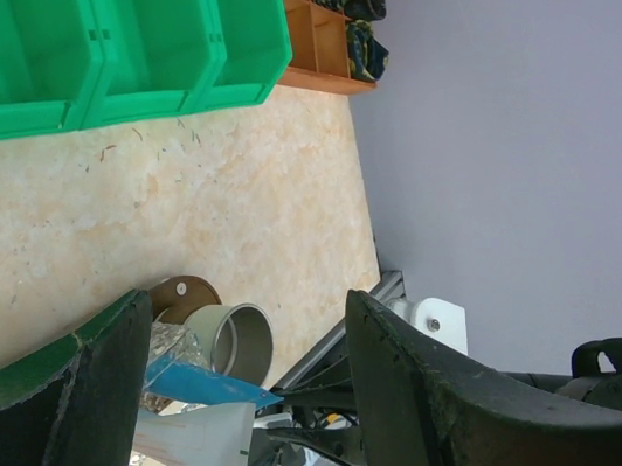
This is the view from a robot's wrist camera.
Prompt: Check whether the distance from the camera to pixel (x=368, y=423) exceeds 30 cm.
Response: No

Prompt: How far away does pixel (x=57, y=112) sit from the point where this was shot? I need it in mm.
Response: 336 mm

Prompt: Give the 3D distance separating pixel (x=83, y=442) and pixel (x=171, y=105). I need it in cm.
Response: 38.9 cm

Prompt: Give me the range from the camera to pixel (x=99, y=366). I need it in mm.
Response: 93 mm

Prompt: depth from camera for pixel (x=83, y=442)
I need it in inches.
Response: 3.3 in

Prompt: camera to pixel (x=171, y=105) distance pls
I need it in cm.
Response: 43.4 cm

